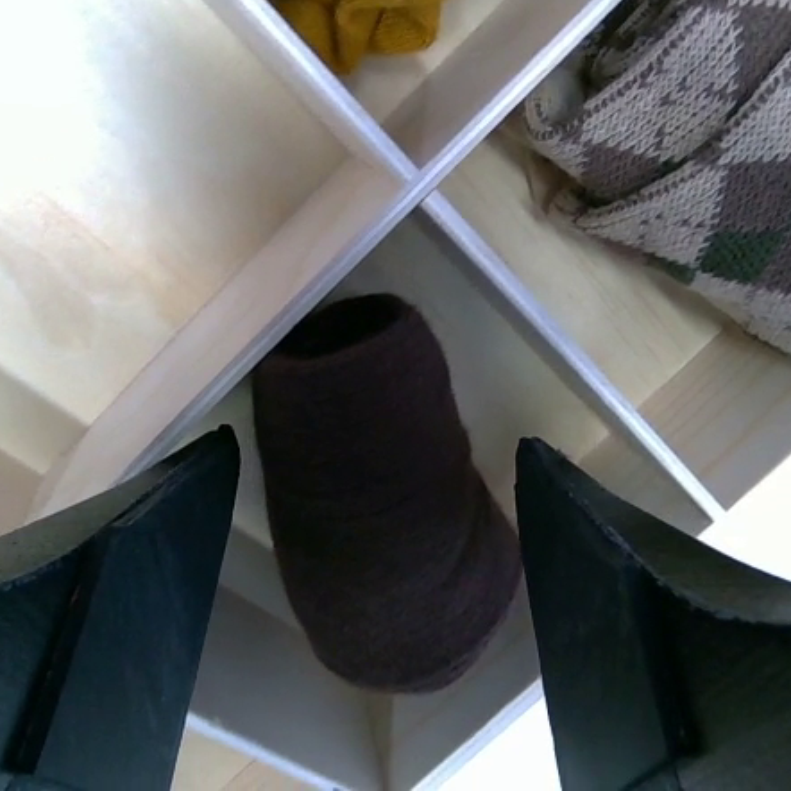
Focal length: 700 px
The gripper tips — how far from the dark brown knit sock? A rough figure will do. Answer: Approx. 1 inch
